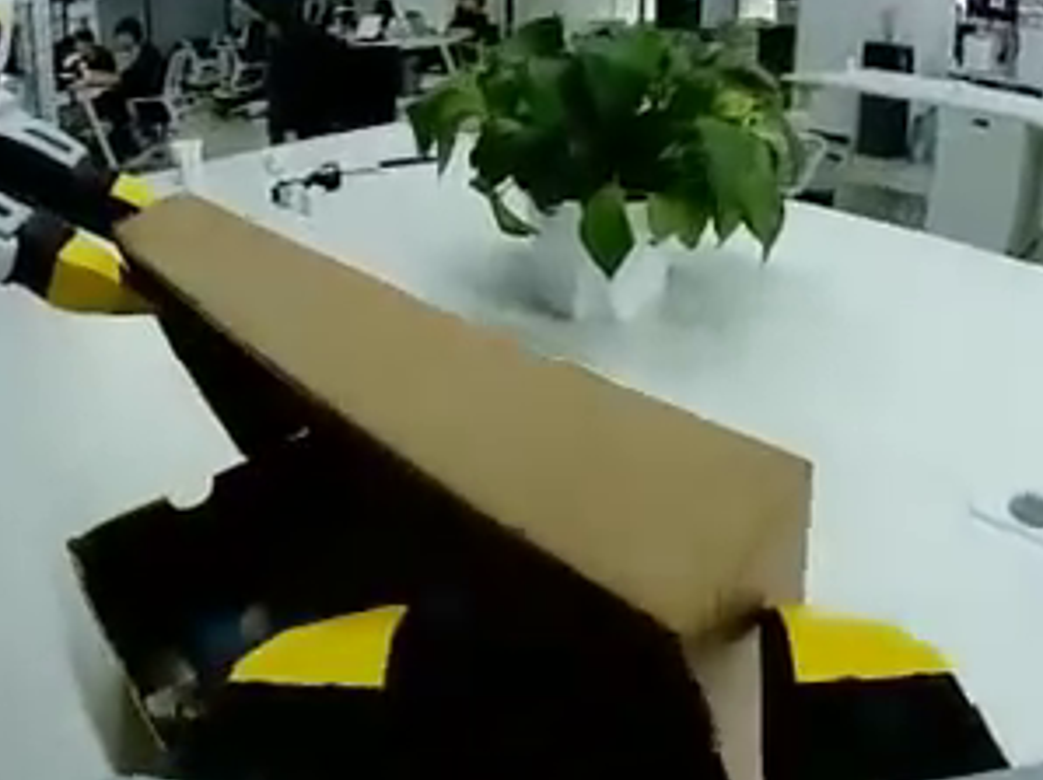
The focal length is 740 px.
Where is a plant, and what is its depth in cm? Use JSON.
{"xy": [656, 120], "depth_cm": 62.2}
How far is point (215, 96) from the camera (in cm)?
524.8
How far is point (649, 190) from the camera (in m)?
0.634
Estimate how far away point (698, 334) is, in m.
0.713
